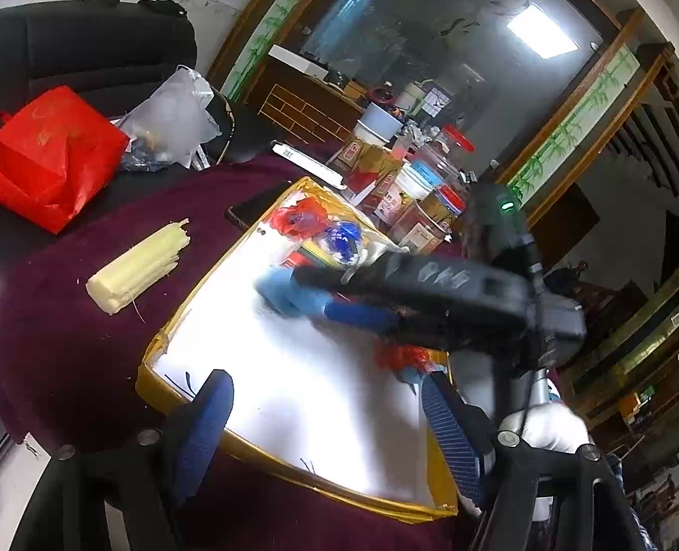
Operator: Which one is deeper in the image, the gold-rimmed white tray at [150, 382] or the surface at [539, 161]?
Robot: The surface at [539, 161]
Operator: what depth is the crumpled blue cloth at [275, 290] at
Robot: 236 millimeters
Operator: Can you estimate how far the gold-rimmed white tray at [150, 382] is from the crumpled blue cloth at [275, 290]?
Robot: 125 millimeters
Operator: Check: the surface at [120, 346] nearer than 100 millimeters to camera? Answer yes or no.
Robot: No
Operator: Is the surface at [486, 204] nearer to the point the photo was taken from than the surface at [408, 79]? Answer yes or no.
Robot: Yes
